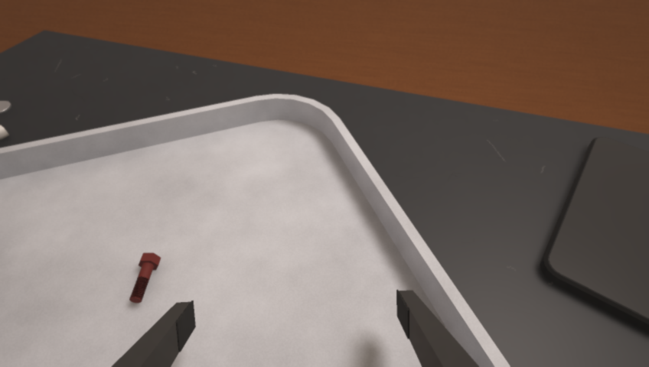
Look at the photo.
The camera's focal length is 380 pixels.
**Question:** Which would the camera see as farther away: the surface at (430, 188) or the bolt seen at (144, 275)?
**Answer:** Of the surface at (430, 188) and the bolt seen at (144, 275), the one with the larger depth is the surface at (430, 188).

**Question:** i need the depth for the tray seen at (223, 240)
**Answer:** The range from the camera to the tray seen at (223, 240) is 218 mm.

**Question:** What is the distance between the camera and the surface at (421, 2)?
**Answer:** Along the camera's viewing axis, the surface at (421, 2) is 2413 mm out.

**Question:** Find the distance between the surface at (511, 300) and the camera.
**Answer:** In this image, the depth of the surface at (511, 300) is roughly 196 mm.

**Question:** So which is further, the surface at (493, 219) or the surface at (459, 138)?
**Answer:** From the camera's viewpoint, the farther of the surface at (493, 219) and the surface at (459, 138) is the surface at (459, 138).

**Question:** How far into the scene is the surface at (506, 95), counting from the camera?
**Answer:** The surface at (506, 95) lies at roughly 1679 mm from the camera.

